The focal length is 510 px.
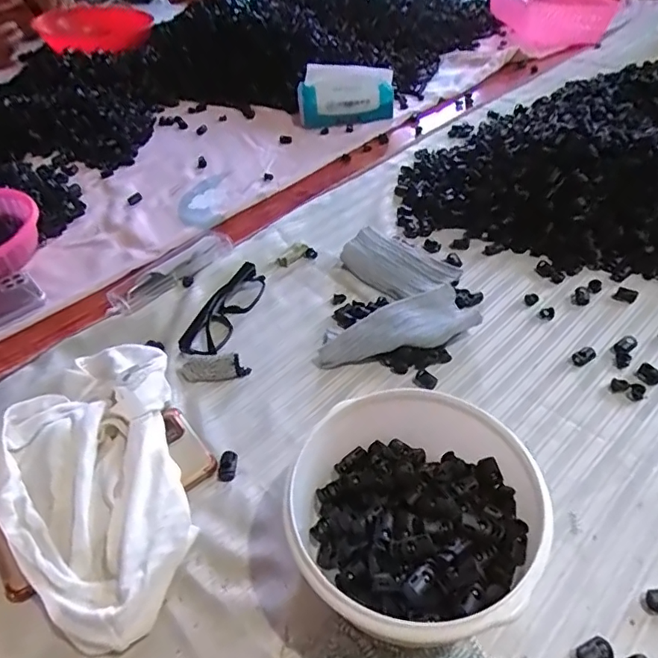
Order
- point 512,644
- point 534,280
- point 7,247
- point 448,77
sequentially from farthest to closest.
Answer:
1. point 448,77
2. point 7,247
3. point 534,280
4. point 512,644

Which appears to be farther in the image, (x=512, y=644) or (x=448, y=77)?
(x=448, y=77)

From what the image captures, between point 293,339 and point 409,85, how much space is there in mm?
700

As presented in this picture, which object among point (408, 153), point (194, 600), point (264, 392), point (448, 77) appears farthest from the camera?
point (448, 77)

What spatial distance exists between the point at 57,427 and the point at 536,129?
64.9 cm

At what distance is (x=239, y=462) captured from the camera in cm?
43.9

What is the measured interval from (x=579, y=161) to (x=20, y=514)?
2.195 ft

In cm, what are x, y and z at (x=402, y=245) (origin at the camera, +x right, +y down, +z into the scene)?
(8.8, -10.0, 61.4)

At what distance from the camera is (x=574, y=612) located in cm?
33.5

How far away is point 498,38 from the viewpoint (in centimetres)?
120.1

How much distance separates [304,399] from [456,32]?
42.53 inches

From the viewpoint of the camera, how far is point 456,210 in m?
0.655

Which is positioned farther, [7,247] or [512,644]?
[7,247]

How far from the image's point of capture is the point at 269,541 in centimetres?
38.8

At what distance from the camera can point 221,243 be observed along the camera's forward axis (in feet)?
2.209

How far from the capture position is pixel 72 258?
2.449 feet

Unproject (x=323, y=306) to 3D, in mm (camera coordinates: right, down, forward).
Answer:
(-6, -25, 578)

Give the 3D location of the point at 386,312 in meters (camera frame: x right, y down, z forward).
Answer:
(0.057, -0.016, 0.510)

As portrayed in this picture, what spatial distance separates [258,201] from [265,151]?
0.167 metres

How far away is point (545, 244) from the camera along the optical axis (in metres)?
0.602

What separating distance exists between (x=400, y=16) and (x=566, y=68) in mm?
387

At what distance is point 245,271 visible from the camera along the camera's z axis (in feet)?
1.995
